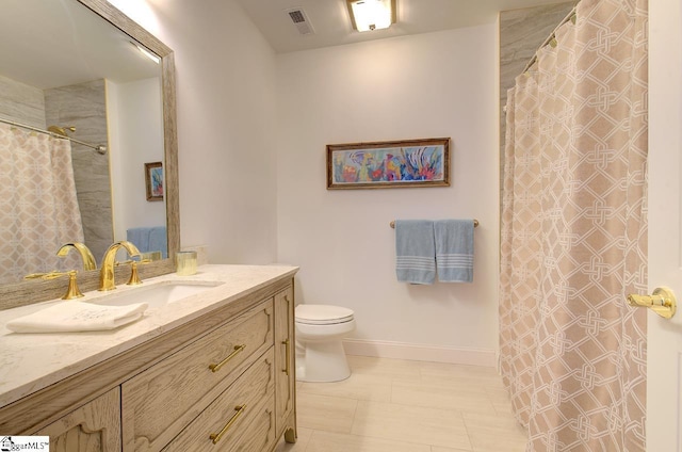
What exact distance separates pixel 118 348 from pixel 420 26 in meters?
2.50

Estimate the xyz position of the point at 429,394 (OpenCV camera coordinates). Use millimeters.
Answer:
(557, 1058, 1776)

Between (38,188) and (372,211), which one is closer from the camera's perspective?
(38,188)

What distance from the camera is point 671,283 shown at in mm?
611

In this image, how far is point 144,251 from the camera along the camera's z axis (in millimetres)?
1204

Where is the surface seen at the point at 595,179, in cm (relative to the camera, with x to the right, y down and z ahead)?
(88, -16, 98)

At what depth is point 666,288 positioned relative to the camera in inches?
24.4

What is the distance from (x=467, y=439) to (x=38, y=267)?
188 cm

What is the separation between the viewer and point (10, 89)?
0.79 m

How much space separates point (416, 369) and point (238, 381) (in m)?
1.57

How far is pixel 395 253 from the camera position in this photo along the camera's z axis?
7.33ft

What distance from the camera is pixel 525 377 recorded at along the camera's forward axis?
1.45m

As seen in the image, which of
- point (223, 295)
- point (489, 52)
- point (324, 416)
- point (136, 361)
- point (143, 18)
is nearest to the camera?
point (136, 361)

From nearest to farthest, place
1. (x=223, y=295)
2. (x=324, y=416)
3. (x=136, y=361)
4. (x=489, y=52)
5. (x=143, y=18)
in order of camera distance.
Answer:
(x=136, y=361) → (x=223, y=295) → (x=143, y=18) → (x=324, y=416) → (x=489, y=52)

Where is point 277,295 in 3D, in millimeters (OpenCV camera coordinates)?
(-270, 297, 1209)

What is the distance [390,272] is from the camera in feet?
7.52

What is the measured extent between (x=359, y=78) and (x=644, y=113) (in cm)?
187

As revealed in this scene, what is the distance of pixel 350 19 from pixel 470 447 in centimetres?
265

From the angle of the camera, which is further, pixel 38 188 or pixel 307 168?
pixel 307 168

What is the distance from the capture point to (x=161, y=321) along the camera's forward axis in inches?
25.4

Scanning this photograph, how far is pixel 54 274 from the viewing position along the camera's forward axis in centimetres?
88

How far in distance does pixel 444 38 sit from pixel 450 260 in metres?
1.67
